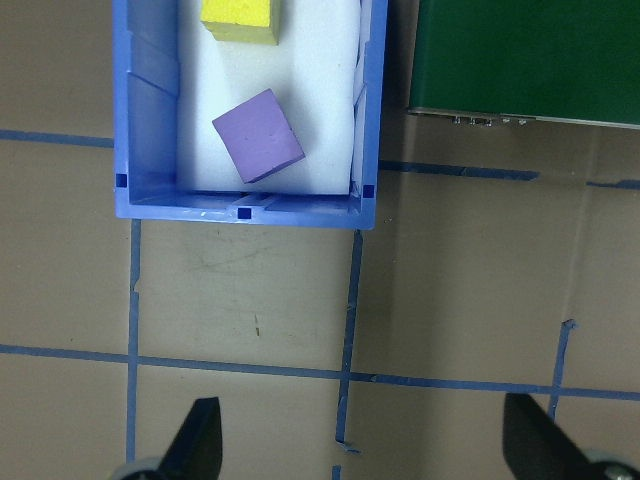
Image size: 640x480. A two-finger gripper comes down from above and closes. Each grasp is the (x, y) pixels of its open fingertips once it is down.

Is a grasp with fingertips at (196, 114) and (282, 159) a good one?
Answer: No

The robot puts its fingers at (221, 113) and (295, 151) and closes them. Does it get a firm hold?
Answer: No

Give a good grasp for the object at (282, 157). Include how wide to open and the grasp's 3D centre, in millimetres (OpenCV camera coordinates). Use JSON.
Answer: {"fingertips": [[224, 159], [300, 118]], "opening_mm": 79, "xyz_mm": [-56, -93, 423]}

